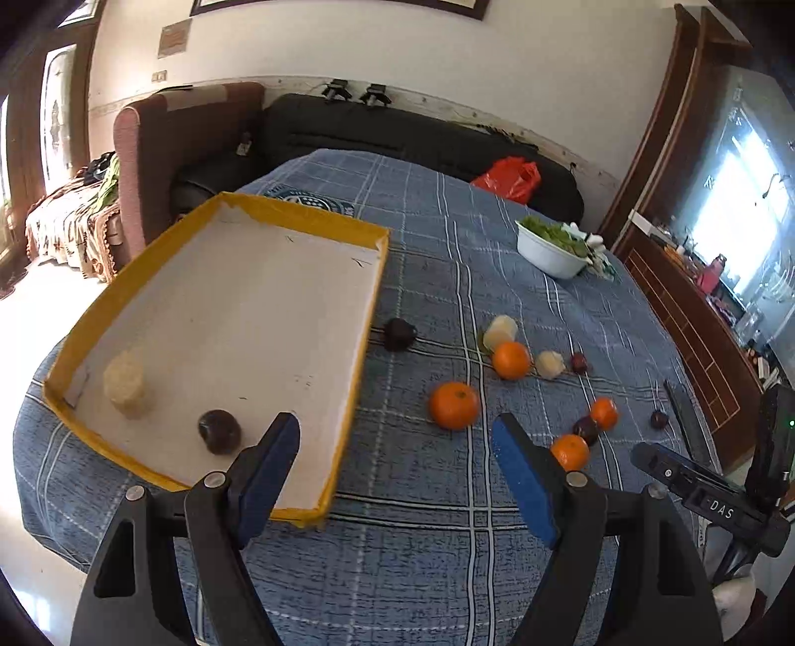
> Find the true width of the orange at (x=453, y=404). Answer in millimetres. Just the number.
38
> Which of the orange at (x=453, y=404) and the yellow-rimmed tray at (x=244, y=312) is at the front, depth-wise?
orange
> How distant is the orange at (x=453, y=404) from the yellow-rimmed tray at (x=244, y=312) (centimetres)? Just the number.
19.5
